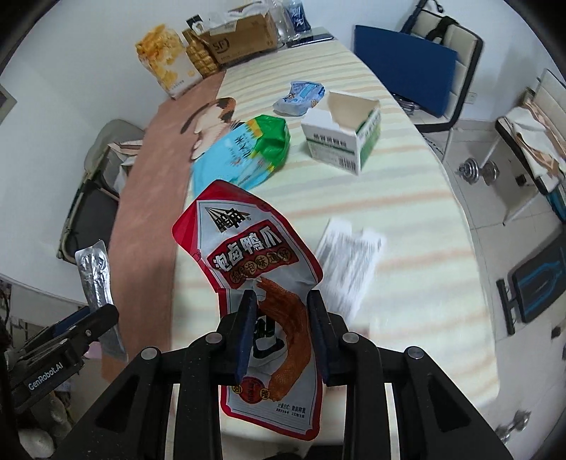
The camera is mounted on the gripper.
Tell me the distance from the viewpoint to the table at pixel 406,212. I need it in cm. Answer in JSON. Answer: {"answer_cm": 23.4}
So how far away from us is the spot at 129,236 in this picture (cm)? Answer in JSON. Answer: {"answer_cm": 38.7}
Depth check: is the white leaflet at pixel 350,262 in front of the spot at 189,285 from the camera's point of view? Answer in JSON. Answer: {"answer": true}
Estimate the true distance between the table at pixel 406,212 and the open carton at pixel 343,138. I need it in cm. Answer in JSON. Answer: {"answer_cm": 11.7}
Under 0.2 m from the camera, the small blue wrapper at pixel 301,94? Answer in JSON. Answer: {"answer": false}
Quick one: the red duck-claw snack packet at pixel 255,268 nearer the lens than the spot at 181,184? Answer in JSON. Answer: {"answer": true}
